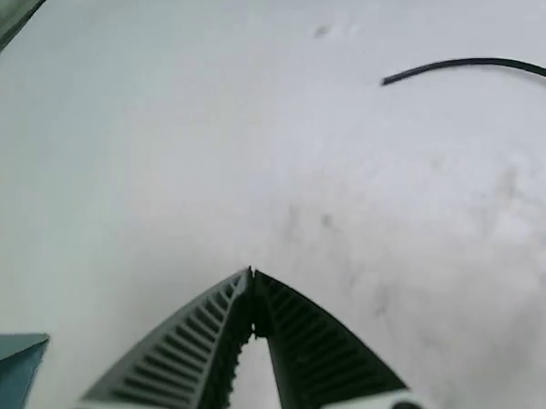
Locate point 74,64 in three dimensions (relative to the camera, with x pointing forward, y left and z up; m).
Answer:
(0.314, 0.152, 0.107)

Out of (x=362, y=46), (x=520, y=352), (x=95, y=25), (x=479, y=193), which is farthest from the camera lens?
(x=95, y=25)

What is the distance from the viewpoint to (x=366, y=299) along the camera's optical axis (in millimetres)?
189

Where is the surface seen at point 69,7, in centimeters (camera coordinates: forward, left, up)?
(35.1, 17.4, 16.9)

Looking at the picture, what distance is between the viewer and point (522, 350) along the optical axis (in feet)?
0.551

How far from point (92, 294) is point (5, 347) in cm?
4.6

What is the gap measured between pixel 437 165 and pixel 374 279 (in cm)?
7.0

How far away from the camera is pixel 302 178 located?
0.227 m

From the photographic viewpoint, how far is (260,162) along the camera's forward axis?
0.238 metres

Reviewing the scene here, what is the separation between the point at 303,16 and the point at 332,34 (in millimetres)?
29

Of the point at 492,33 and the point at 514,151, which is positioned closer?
the point at 514,151

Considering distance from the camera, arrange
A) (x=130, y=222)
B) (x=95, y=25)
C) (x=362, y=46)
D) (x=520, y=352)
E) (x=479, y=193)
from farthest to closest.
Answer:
(x=95, y=25) > (x=362, y=46) > (x=130, y=222) > (x=479, y=193) > (x=520, y=352)

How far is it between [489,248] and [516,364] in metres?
0.050

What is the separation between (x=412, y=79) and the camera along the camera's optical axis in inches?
9.67

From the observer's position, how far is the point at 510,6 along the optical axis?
10.14 inches

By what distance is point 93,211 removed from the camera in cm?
24.3

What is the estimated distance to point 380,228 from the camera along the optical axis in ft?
0.671

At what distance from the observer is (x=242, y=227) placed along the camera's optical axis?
0.720 feet

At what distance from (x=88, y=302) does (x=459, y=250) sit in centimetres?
18.4

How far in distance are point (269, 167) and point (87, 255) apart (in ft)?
0.366

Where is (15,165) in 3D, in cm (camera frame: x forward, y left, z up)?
(27.4, 17.1, 2.6)

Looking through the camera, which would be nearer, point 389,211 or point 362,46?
point 389,211

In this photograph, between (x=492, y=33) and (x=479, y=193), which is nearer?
(x=479, y=193)
